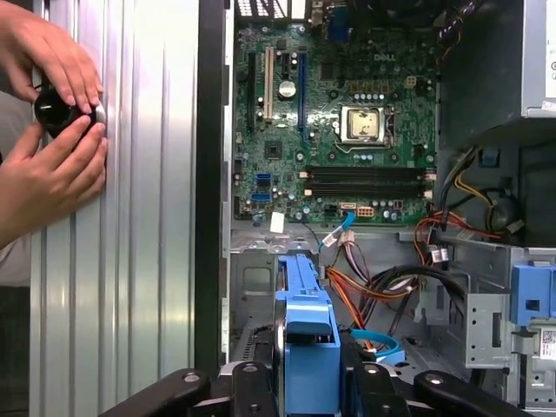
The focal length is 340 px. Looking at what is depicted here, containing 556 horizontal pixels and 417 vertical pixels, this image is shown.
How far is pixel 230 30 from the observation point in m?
0.269

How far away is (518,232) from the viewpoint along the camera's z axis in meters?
0.408

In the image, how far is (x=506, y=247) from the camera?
0.921 feet

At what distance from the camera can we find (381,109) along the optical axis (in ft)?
1.350

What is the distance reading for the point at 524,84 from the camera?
273 millimetres

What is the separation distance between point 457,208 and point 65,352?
53.5 cm

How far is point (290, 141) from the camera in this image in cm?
41.8

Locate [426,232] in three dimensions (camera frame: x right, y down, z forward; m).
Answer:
(0.180, 0.024, 0.413)

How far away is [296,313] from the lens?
0.443 feet

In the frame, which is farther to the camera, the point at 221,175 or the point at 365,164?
the point at 365,164

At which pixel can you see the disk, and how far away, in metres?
(306,322), 0.130 metres

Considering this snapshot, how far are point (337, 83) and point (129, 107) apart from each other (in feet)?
0.873

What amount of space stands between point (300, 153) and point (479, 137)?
0.193m

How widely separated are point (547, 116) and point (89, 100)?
1.563ft

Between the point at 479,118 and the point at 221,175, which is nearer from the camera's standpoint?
the point at 221,175

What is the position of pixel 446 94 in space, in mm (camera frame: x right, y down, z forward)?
(202, -142, 408)

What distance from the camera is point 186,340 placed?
0.442m
